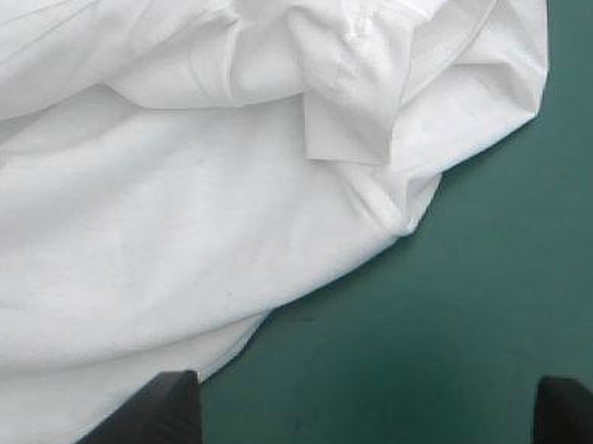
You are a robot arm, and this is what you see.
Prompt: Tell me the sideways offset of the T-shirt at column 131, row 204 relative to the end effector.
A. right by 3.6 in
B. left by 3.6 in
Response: B

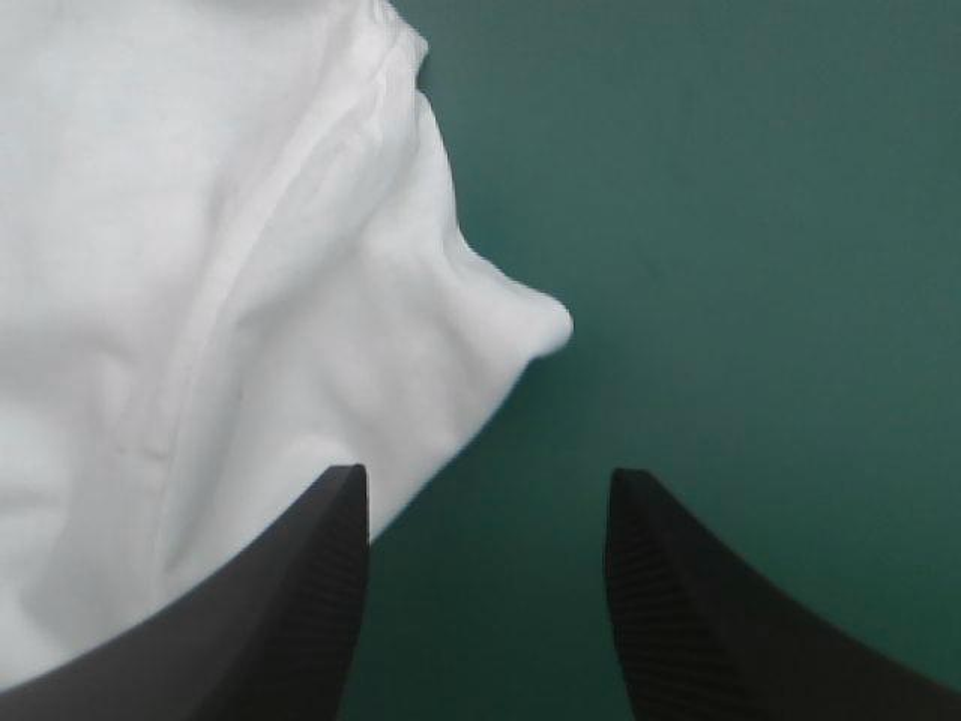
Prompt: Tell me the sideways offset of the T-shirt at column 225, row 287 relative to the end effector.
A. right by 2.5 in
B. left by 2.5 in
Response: B

